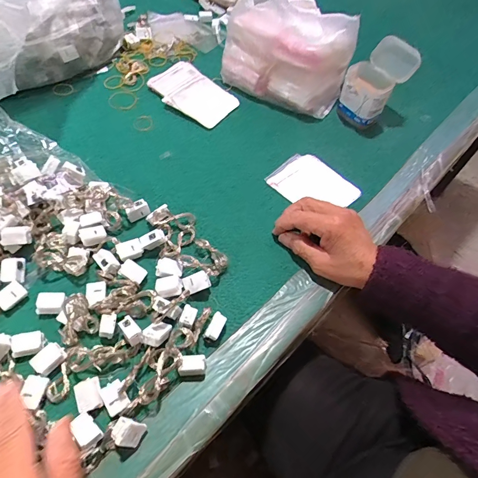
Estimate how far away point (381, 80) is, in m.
0.468
